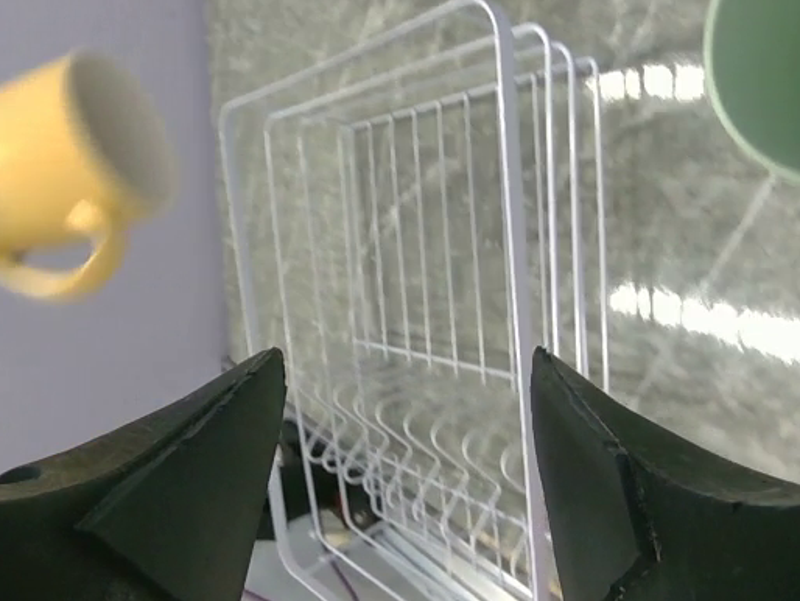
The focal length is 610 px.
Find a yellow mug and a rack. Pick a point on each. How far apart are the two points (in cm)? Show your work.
Yellow mug: at (63, 159), depth ≈ 26.6 cm
Rack: at (416, 179), depth ≈ 49.7 cm
Difference in the image plane ≈ 15.5 cm
Depth difference = 49.7 - 26.6 = 23.1 cm
Total distance = √(difference in the image plane² + depth difference²) = √(15.5² + 23.1²) = 27.8 cm
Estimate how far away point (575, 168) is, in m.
0.378
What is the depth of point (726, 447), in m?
0.333
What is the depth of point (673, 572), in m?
0.060
